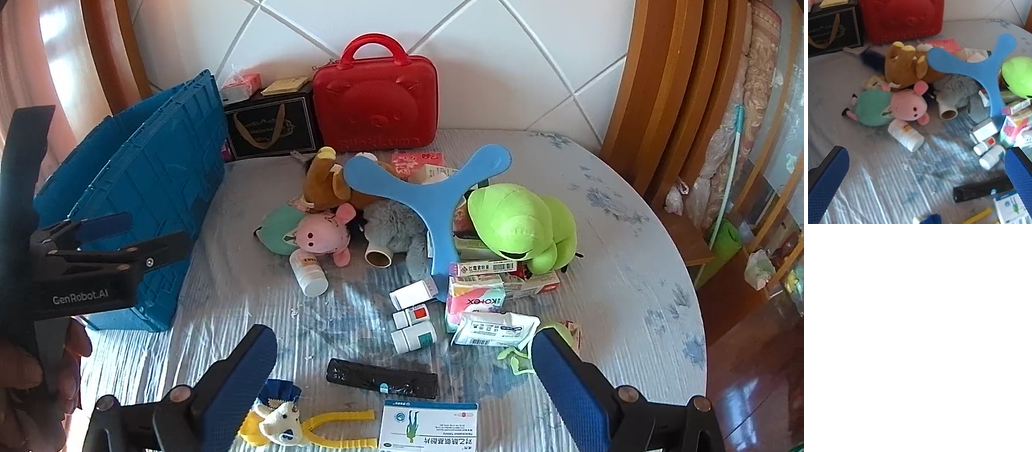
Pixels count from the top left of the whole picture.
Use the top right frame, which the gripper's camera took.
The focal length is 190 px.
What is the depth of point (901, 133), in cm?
40.9
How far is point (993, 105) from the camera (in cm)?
43.6
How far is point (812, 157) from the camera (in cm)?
38.6
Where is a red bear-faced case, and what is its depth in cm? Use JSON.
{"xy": [905, 12], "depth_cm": 59.2}
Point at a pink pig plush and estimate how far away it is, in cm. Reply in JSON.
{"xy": [897, 107], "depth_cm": 40.6}
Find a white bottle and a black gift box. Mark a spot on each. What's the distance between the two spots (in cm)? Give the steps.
White bottle: at (906, 135), depth ≈ 40.8 cm
Black gift box: at (826, 30), depth ≈ 57.7 cm
Offset across the image ≈ 44.0 cm
Depth offset = 57.7 - 40.8 = 16.9 cm
Straight-line distance = √(offset across the image² + depth offset²) = √(44.0² + 16.9²) = 47.1 cm
